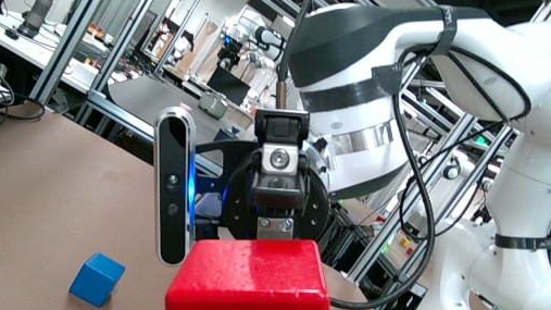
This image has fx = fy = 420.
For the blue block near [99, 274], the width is 5.3 centimetres.
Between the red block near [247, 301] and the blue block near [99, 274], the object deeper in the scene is the blue block.
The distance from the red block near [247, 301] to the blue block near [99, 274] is 54.1 centimetres.
